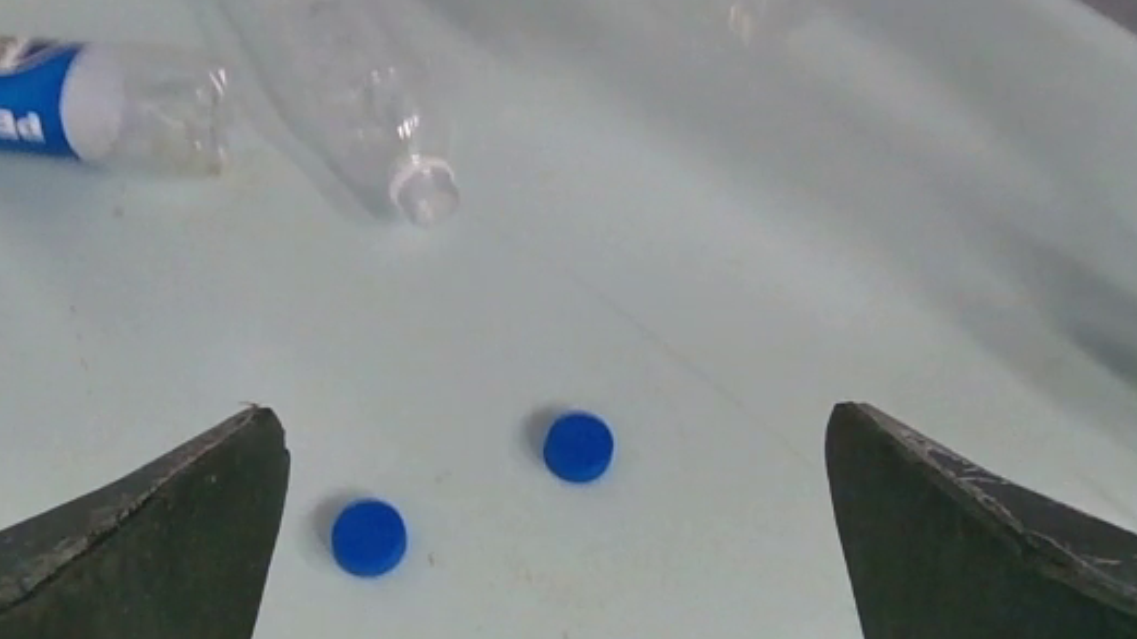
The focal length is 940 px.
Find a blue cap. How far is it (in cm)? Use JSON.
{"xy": [367, 528], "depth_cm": 37.8}
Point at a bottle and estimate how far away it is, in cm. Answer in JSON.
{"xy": [103, 103], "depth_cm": 43.7}
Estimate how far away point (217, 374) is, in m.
0.419
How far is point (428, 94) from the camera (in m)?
0.528
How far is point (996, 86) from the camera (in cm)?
59.0
